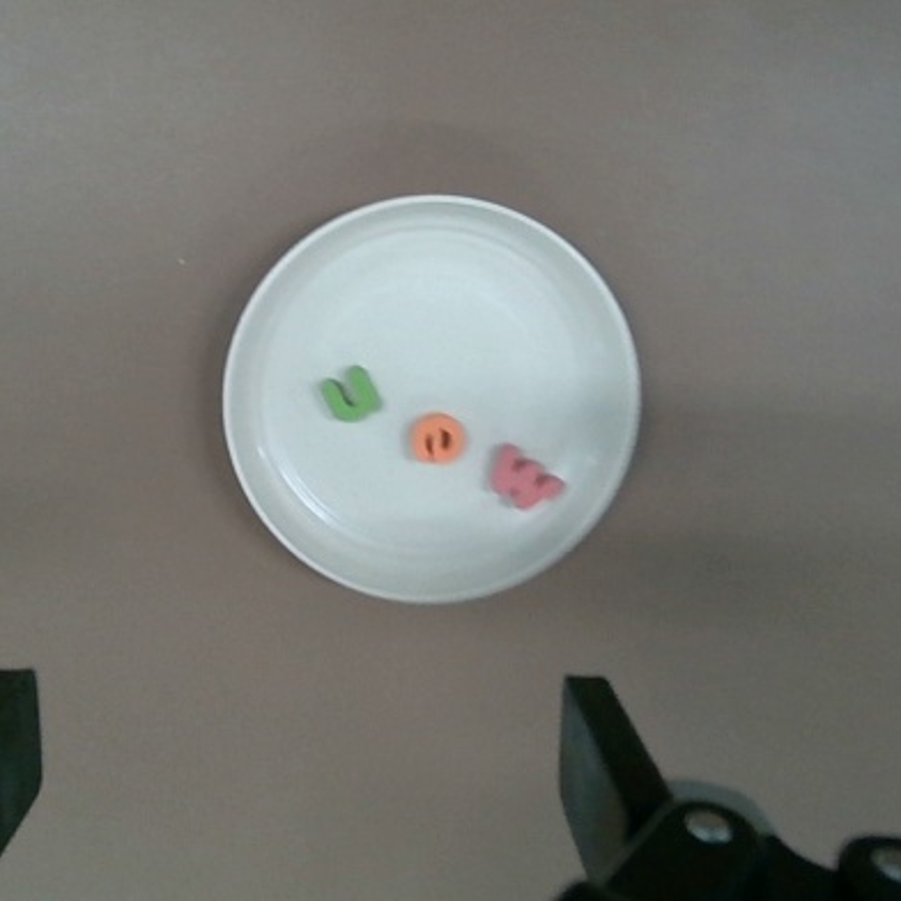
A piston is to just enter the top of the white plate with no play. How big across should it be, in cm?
18.6 centimetres
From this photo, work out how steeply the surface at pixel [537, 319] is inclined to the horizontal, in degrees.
11°
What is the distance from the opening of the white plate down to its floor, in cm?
1.7 centimetres
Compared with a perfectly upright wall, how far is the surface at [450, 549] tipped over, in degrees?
76°
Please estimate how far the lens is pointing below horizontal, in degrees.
74°
